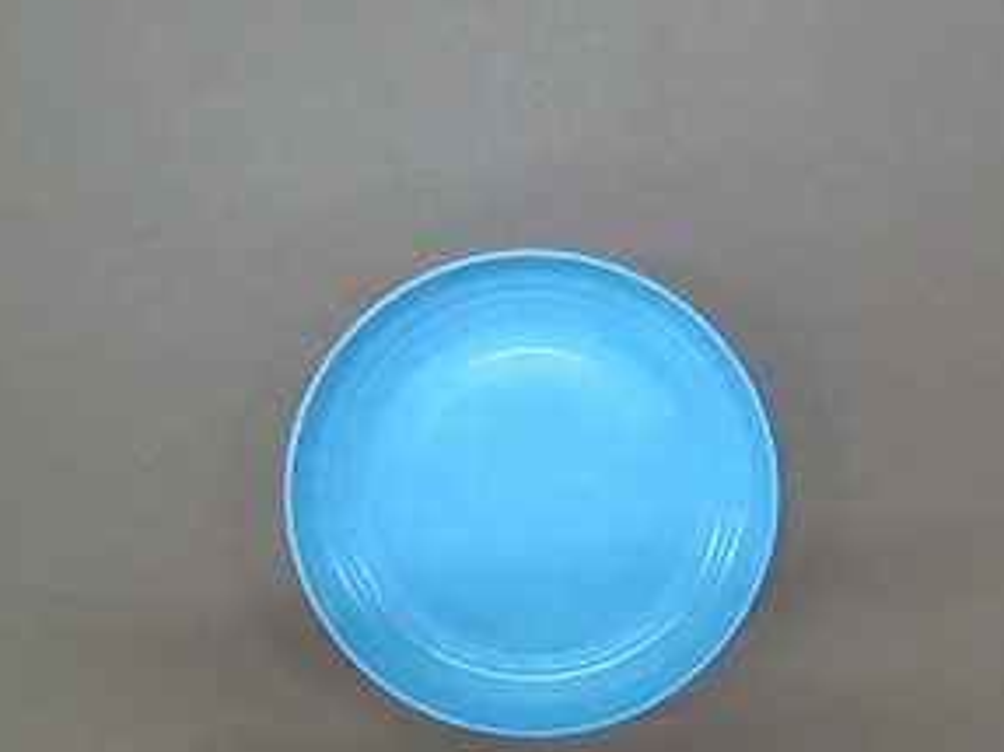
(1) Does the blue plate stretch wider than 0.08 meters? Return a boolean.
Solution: true
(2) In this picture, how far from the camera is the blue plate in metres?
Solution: 0.559
